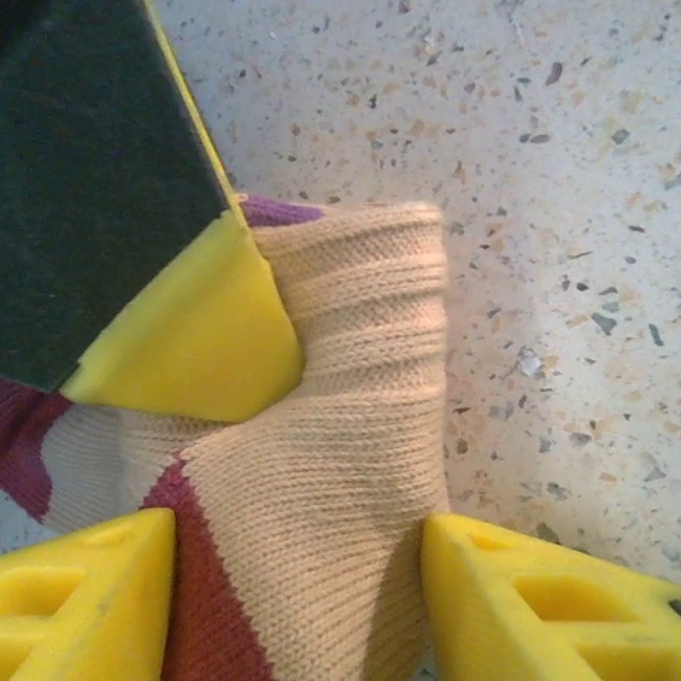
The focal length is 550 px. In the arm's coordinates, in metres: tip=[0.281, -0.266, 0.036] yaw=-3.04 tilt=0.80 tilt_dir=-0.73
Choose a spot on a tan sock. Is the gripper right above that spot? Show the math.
Tan sock: at (334, 426)
Spot straight below the gripper: (298, 542)
Offset right in the image: about 0.013 m
Offset up in the image: about 0.020 m
Image right, in the arm's axes = (cos(yaw), sin(yaw)) = (cos(-3.04), sin(-3.04)) = (-0.995, -0.101)
Image up, in the arm's axes = (-sin(yaw), cos(yaw)) = (0.101, -0.995)
Move = offset right * image right + offset up * image up = 0.013 * (-0.995, -0.101) + 0.020 * (0.101, -0.995) = (-0.011, -0.021) m
Target = tip + move = (0.281, -0.266) + (-0.011, -0.021) = (0.270, -0.287) m
Distance to move = sqrt((-0.011)^2 + (-0.021)^2) = 0.024 m
Lined up (within 0.02 m)? 0.024 >= 0.02, so no
